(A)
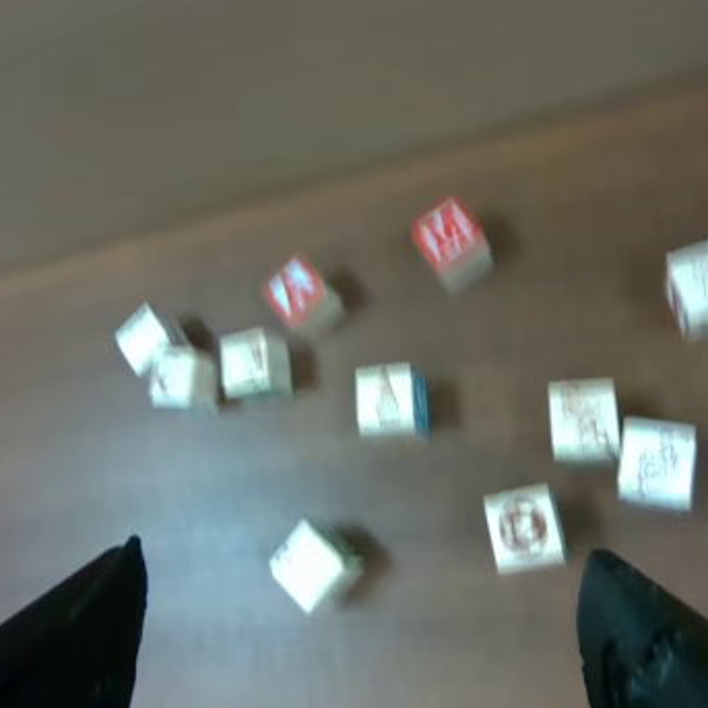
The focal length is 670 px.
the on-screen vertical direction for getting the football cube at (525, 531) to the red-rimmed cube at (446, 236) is up
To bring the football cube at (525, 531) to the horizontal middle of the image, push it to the left.
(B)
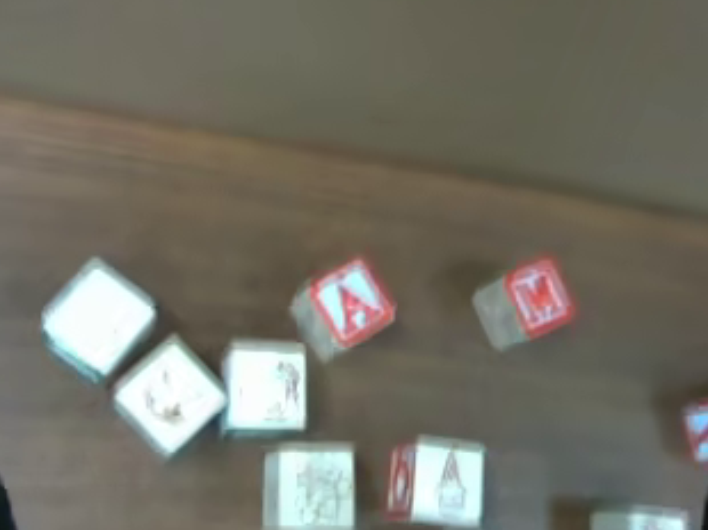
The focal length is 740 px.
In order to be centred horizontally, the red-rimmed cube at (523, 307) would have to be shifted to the left.
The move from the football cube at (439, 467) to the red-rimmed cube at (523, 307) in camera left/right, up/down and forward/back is 0.042 m to the right, 0.061 m up and 0.038 m forward.
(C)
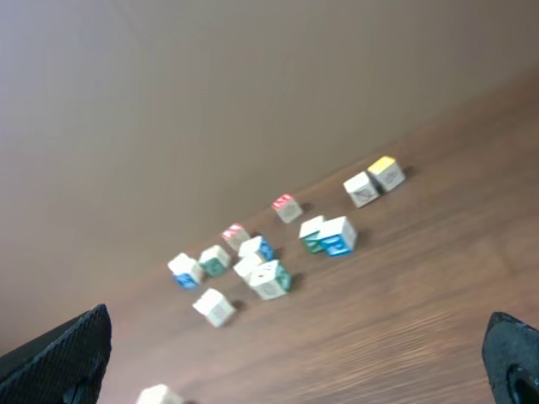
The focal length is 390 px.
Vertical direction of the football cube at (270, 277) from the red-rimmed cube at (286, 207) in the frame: down
